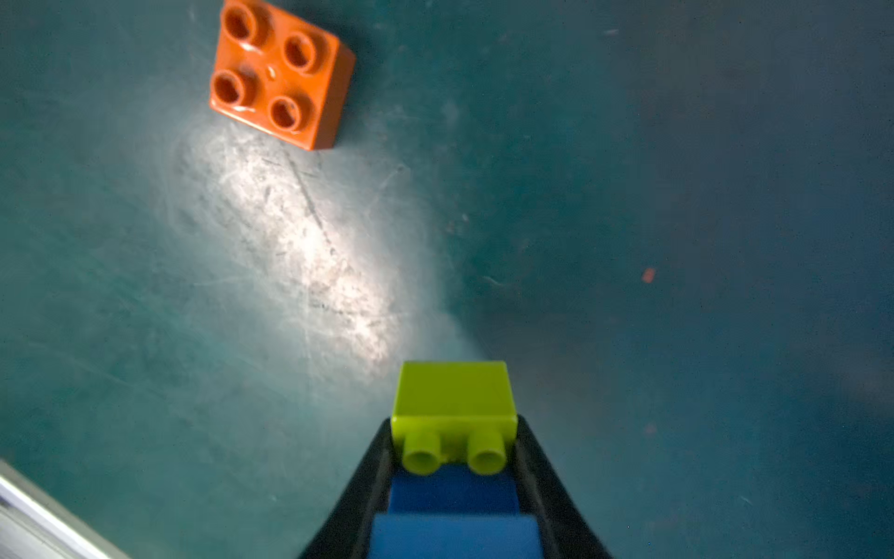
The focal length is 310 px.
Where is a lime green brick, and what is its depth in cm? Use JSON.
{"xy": [454, 420], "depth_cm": 7.8}
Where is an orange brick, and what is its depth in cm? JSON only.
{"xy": [284, 66], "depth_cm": 8.7}
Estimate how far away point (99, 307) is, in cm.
12.7
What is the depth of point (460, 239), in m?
0.122
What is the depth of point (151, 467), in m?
0.153
